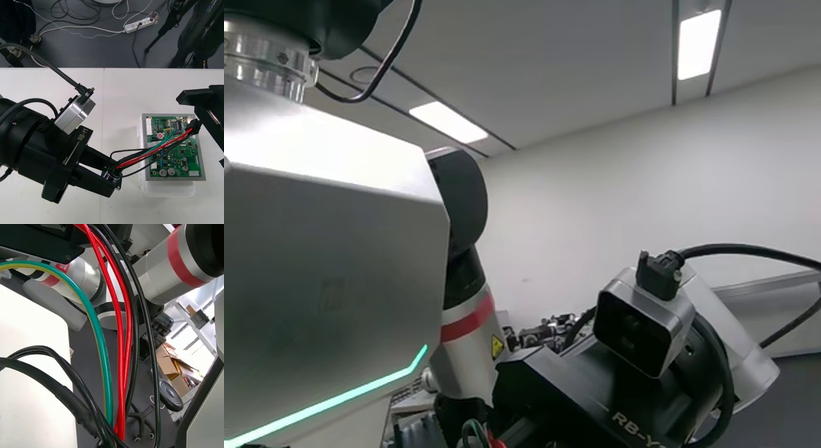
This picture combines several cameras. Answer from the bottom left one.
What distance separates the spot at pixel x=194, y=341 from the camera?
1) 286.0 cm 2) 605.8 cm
1) 286.0 cm

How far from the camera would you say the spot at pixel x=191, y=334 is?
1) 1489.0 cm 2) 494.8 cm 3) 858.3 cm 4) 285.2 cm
4) 285.2 cm

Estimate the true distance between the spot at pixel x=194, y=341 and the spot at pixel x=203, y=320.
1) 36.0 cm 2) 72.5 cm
2) 72.5 cm

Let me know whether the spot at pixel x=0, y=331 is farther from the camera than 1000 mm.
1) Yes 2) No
2) No

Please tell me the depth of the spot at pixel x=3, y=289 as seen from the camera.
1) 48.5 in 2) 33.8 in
2) 33.8 in

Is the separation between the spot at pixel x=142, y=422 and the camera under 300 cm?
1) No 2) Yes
2) Yes

